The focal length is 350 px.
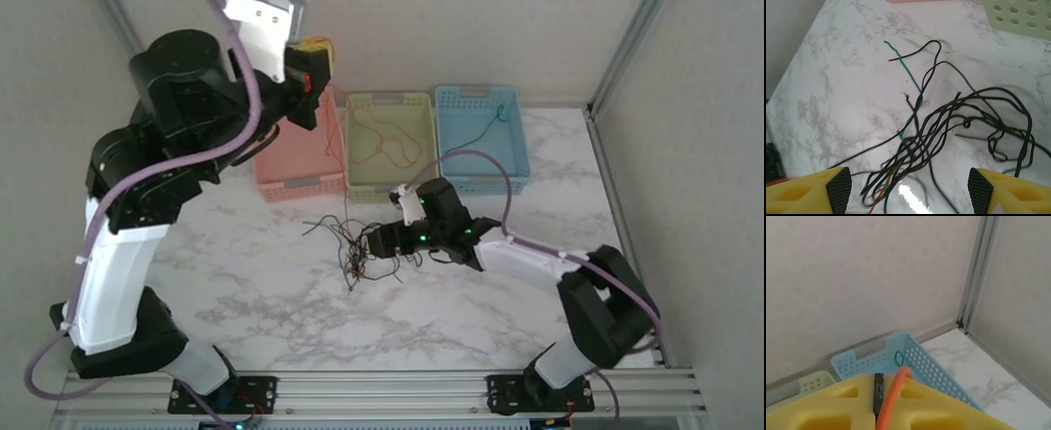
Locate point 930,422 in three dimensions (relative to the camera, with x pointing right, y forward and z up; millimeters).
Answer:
(4, 74, -20)

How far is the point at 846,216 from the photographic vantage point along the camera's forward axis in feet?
2.06

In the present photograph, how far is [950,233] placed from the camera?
0.84 meters

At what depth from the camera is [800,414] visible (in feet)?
0.23

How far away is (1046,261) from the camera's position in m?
0.82

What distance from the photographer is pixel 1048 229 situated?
785 mm

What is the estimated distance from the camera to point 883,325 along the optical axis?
0.90 metres

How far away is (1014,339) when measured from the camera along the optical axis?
0.98 meters

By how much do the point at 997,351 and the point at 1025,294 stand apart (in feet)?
0.66

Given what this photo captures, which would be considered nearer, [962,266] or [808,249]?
[808,249]

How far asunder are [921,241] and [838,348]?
320 mm

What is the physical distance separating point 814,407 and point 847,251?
633 mm

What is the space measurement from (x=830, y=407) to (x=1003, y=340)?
97.8 cm

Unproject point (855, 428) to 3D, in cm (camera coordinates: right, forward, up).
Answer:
(-1.0, 6.8, -2.0)

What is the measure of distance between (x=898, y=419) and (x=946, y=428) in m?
0.01

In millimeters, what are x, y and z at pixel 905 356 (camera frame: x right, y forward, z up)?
(-10, 894, -81)

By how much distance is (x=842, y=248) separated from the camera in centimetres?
66.6

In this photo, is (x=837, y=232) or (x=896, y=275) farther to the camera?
(x=896, y=275)

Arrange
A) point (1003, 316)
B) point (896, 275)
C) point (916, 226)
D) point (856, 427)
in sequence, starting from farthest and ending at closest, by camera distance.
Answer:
point (1003, 316)
point (896, 275)
point (916, 226)
point (856, 427)

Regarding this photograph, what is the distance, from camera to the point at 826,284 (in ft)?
2.29

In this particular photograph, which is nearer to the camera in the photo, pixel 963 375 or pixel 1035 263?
pixel 1035 263

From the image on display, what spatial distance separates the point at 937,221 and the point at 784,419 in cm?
76.7

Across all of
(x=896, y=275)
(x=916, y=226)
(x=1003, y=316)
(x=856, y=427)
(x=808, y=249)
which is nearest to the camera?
(x=856, y=427)
